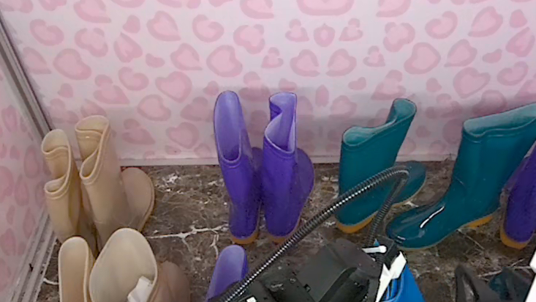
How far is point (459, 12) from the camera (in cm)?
100.9
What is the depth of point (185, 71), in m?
1.100
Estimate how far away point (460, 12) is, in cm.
100.6
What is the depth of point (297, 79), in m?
1.114
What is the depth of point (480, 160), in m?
0.936
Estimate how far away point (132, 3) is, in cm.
98.7
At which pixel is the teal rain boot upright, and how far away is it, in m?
(496, 144), 0.912 m
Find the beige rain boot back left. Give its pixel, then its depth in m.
(55, 146), 0.901 m
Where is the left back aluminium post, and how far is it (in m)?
(23, 123), 1.134 m
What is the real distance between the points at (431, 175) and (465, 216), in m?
0.177
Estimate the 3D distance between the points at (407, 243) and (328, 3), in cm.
47.1
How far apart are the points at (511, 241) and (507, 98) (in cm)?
30.6
